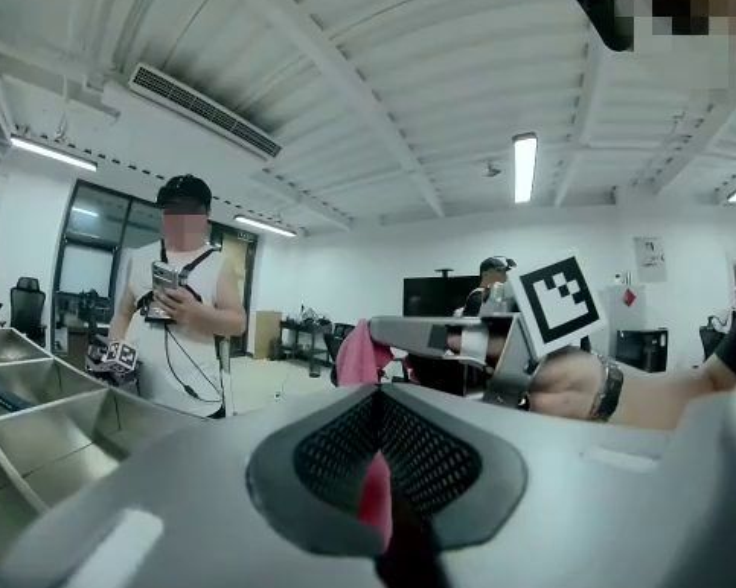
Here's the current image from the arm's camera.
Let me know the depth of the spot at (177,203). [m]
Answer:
0.64
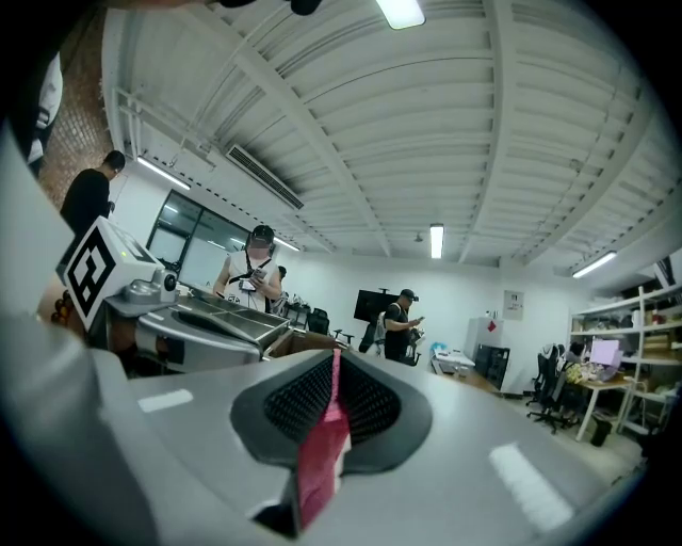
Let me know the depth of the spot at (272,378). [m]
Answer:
0.06
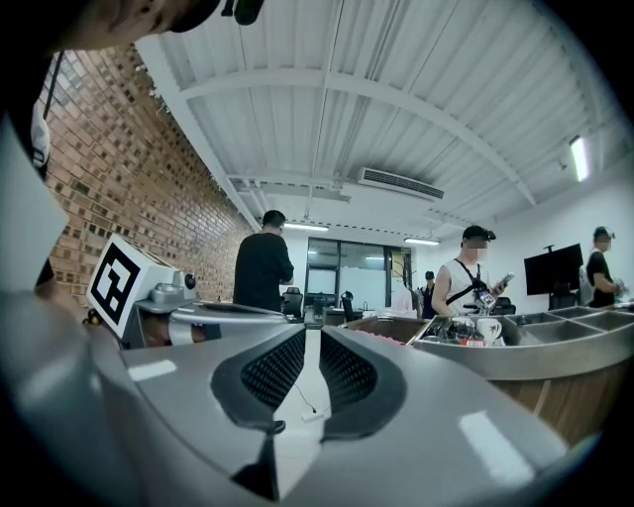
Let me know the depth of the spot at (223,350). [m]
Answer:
0.06
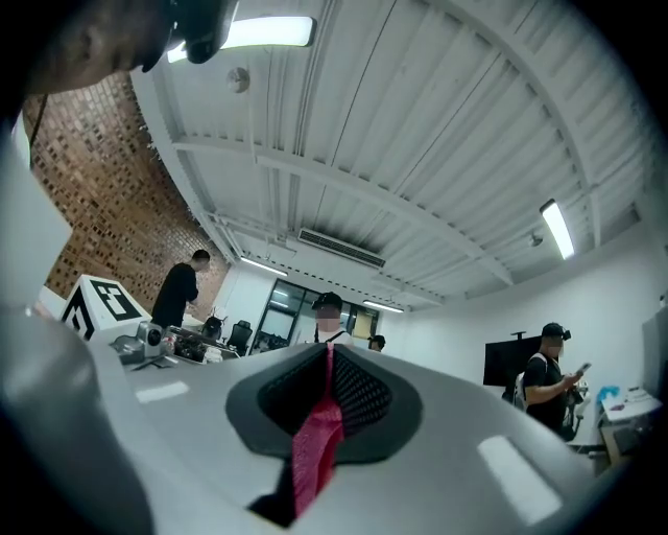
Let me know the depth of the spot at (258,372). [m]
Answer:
0.06
